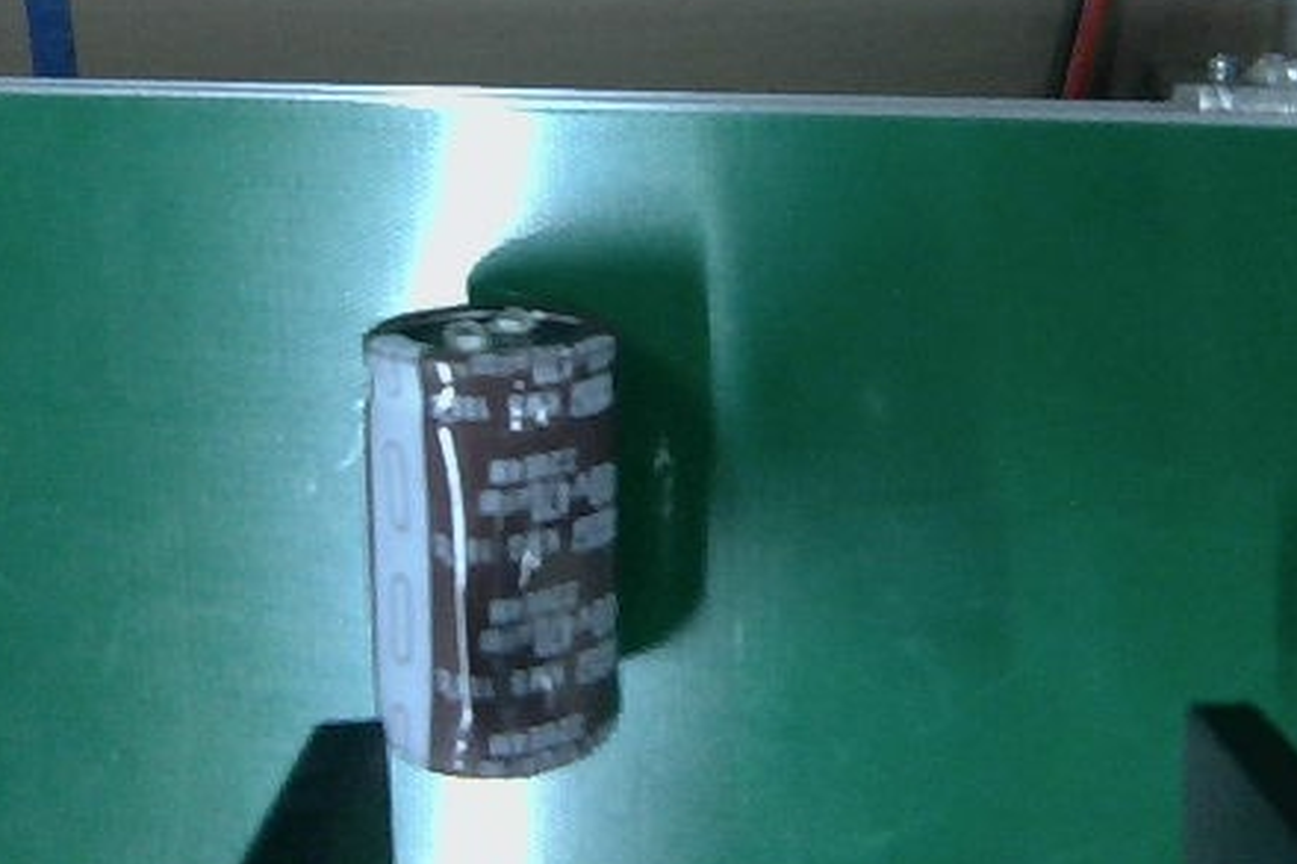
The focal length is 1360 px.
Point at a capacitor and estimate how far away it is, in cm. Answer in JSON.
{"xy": [487, 402], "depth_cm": 15.5}
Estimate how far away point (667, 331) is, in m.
0.175
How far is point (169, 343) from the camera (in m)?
0.195
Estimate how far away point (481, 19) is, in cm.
24.4
